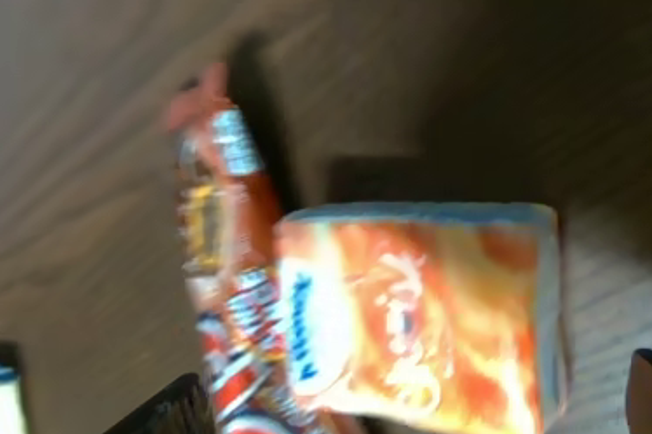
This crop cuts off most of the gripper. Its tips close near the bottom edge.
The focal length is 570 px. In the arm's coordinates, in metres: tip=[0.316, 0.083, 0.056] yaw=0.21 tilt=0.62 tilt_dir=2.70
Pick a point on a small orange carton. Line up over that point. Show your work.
Small orange carton: at (426, 314)
Going straight down, the gripper lands at: (485, 353)
Offset right in the picture ≈ -0.015 m
Offset up in the picture ≈ 0.007 m
Picture right, in the arm's axes = (cos(yaw), sin(yaw)) = (cos(0.21), sin(0.21)) = (0.978, 0.208)
Picture up, in the arm's axes = (-sin(yaw), cos(yaw)) = (-0.208, 0.978)
Move = offset right × picture right + offset up × picture up = -0.015 × (0.978, 0.208) + 0.007 × (-0.208, 0.978) = (-0.016, 0.004) m
Target = tip + move = (0.316, 0.083) + (-0.016, 0.004) = (0.300, 0.087) m
Distance to move = √((-0.016)² + 0.004²) = 0.016 m
Lined up before the move (within 0.02 m)? 0.016 < 0.02, so yes
